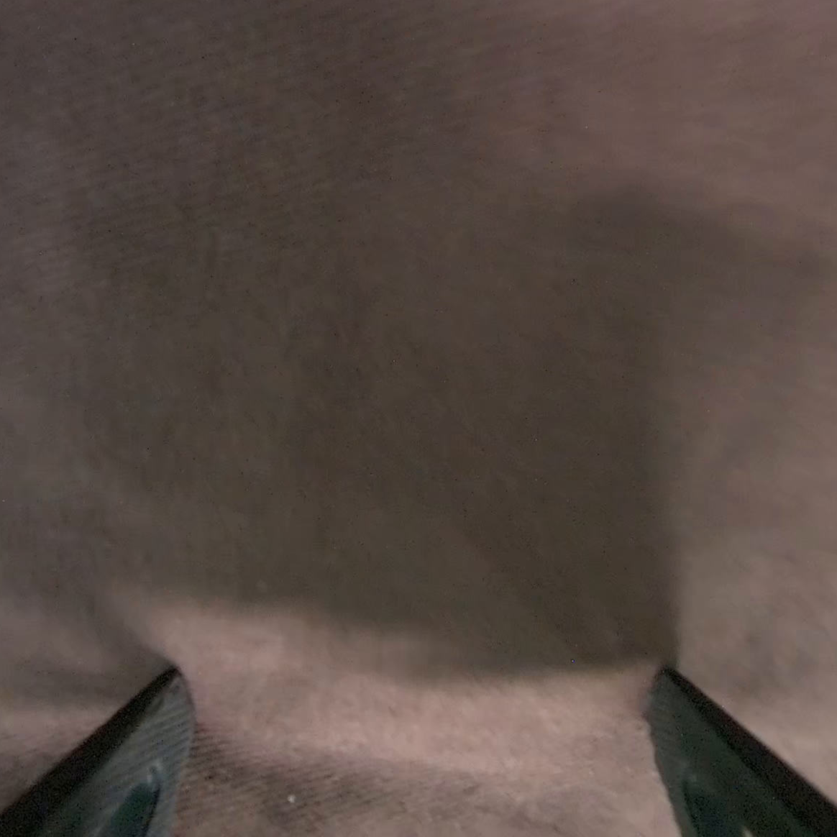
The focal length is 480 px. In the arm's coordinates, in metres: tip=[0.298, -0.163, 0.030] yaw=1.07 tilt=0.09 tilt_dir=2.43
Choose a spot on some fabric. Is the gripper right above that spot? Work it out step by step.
Fabric: pixel (382, 346)
Spot straight below the gripper: (413, 689)
Error right in the image ≈ -0.005 m
Error up in the image ≈ 0.062 m
Image right, in the arm's axes = (cos(yaw), sin(yaw)) = (cos(1.07), sin(1.07)) = (0.480, 0.877)
Image up, in the arm's axes = (-sin(yaw), cos(yaw)) = (-0.877, 0.480)
Move = error right × image right + error up × image up = -0.005 × (0.480, 0.877) + 0.062 × (-0.877, 0.480) = (-0.057, 0.025) m
Target = tip + move = (0.298, -0.163) + (-0.057, 0.025) = (0.241, -0.138) m
Length of the move = √((-0.057)² + 0.025²) = 0.062 m
Lined up (within 0.02 m)? 0.062 ≥ 0.02, so no
